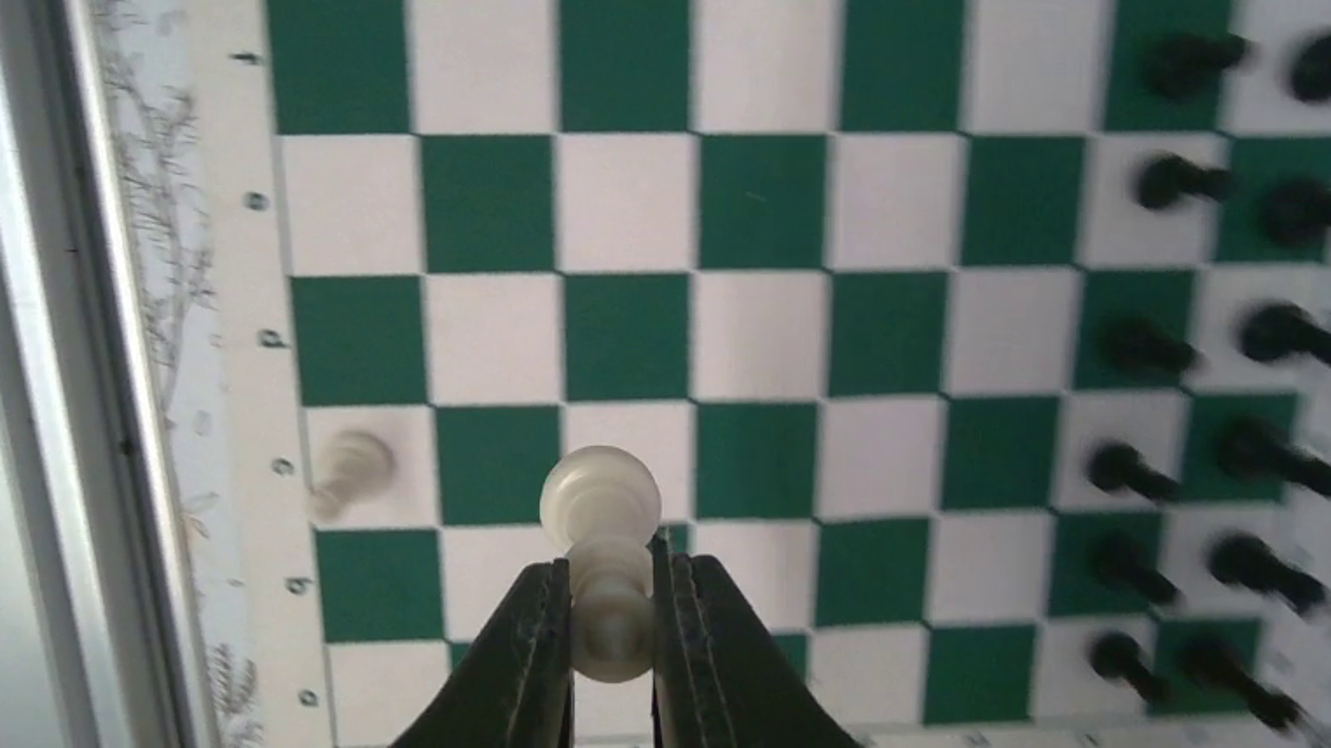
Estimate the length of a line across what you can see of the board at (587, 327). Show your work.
True size ≈ 29.0 cm
Edges: (226, 327), (1235, 327)
Size in the image = 1235 - 226 = 1009 px
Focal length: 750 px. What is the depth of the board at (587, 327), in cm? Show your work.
Depth = focal length * true size / size in the image = 750 * 29.0 / 1009 = 21.6 cm
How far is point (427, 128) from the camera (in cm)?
19.7
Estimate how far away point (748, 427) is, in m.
0.218
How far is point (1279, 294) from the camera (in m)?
0.216
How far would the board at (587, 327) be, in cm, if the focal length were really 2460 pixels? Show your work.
Depth = focal length * true size / size in the image = 2460 * 29.0 / 1009 = 70.7 cm
